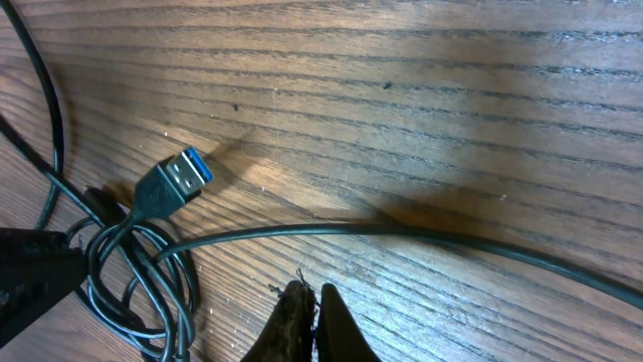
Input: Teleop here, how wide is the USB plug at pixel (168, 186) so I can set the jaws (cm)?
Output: 1.6 cm
